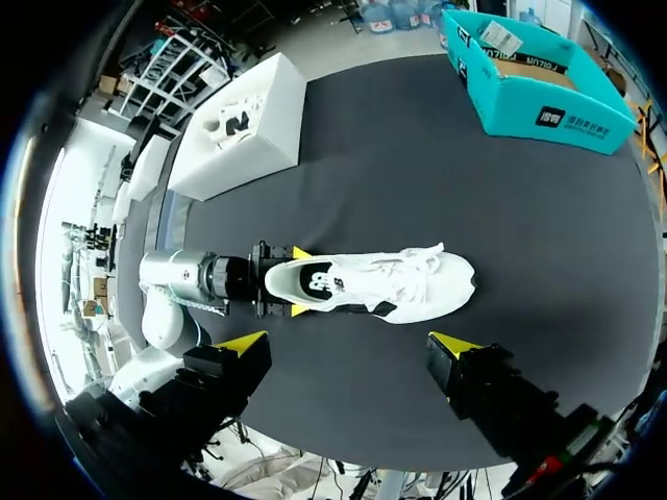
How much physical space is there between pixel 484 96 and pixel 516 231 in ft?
0.790

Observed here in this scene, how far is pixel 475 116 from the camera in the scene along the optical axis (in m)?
0.315

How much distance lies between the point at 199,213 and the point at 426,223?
0.649 meters

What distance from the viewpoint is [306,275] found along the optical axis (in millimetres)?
358

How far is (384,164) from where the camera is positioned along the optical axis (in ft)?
1.221

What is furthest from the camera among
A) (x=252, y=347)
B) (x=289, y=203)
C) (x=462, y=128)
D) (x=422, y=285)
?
(x=289, y=203)

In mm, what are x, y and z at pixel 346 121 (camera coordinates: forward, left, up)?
(411, 6, 293)

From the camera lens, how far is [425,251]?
0.251 m

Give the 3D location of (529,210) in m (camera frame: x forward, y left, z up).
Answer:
(0.273, -0.307, 0.077)

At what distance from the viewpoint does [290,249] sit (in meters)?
0.357

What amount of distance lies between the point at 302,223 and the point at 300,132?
23.2 cm

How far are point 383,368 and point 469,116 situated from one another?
19.77 inches

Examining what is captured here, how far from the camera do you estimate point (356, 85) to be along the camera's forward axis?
1.363ft

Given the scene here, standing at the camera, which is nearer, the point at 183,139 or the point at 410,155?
the point at 410,155

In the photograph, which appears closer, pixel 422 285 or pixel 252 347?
pixel 252 347

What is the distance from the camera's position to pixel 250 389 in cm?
7.7

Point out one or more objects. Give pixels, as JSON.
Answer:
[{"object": "teal shoebox", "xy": [521, 104]}]

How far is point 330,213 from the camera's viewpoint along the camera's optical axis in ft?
1.309
